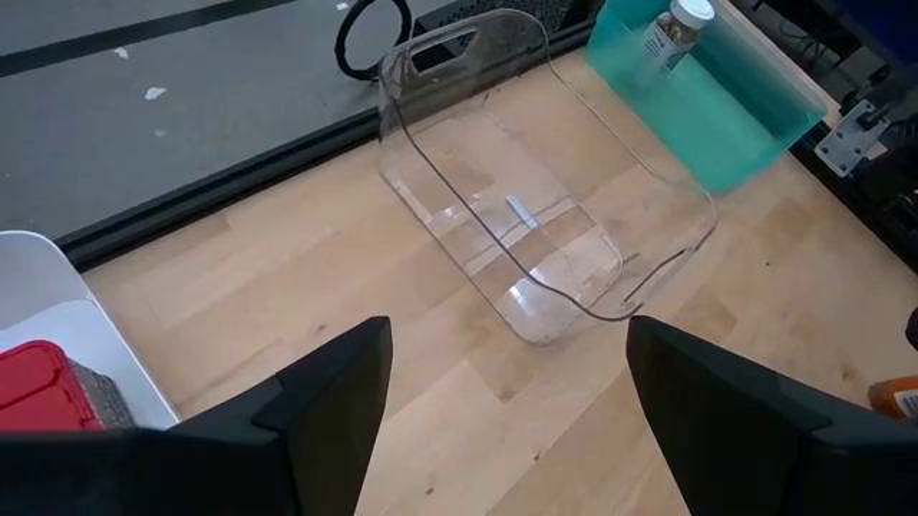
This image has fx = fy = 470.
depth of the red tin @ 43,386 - 0.215 m
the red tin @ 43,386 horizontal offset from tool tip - Left by 0.206 m
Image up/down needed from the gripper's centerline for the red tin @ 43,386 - Down
